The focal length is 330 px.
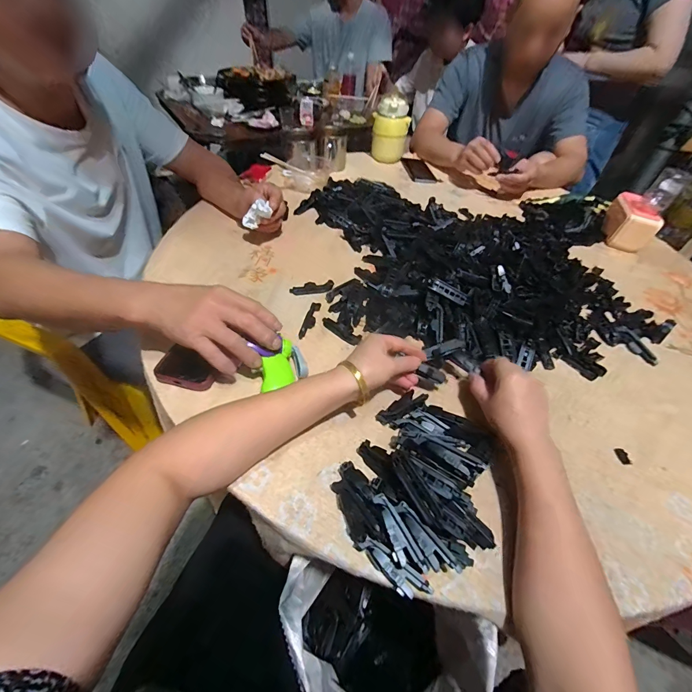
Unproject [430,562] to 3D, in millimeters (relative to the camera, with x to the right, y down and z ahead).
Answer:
(76, 194, 296)

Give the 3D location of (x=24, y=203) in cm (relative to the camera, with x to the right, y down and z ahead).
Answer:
(-47.9, -21.1, 48.9)

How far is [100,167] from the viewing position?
64.3 cm

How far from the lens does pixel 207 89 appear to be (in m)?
1.441

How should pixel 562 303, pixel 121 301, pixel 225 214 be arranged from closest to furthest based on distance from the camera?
pixel 121 301 → pixel 562 303 → pixel 225 214

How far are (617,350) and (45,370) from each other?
5.284 feet

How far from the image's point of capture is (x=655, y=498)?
1.208ft

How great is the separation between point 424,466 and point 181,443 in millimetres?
241

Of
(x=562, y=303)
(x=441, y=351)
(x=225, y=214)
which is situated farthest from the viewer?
(x=225, y=214)

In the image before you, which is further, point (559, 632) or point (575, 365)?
point (575, 365)

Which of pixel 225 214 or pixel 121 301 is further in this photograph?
pixel 225 214

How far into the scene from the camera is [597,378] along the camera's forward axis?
0.474m

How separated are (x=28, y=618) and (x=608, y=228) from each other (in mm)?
1036

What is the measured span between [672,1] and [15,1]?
4.732 feet

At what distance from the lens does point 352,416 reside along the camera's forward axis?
41.7 centimetres

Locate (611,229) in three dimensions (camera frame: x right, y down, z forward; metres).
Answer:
(0.582, -0.255, 0.719)

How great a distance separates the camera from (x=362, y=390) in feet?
1.180

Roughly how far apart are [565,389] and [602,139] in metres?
1.148

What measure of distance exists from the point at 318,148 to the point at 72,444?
1179 mm

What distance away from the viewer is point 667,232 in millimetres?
1416

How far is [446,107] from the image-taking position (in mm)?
1024

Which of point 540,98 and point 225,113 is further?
point 225,113

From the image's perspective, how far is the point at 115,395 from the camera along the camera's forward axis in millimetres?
798
